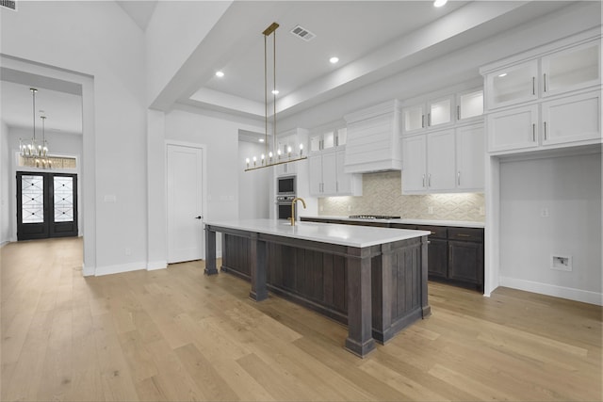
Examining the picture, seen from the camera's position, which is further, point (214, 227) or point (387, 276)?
point (214, 227)

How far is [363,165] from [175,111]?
373 centimetres

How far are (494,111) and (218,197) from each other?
16.3ft

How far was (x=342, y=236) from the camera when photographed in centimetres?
242

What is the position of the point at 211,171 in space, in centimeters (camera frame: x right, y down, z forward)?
(-188, -61, 596)

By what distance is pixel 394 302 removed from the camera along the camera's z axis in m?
2.53

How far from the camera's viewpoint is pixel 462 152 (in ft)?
13.0

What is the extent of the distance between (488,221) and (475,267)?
2.02 ft

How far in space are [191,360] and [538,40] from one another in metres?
4.44

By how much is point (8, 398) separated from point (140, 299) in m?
1.73

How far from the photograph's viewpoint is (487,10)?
2924 millimetres

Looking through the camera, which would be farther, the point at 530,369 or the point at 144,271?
the point at 144,271

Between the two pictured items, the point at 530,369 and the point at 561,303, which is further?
the point at 561,303

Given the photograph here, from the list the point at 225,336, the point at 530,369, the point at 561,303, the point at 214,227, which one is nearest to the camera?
the point at 530,369

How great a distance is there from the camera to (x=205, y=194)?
230 inches

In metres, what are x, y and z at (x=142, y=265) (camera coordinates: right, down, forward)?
(-2.79, 1.14, 5.01)

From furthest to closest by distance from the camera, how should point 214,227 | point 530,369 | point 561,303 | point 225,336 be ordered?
point 214,227, point 561,303, point 225,336, point 530,369

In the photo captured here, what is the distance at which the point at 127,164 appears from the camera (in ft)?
16.1

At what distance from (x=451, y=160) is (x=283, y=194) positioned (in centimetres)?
358

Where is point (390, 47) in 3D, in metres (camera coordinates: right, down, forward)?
(1.21, -2.09, 3.88)

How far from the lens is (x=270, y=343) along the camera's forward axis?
7.69 feet

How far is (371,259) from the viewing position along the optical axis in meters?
2.41

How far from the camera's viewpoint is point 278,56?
14.3 feet
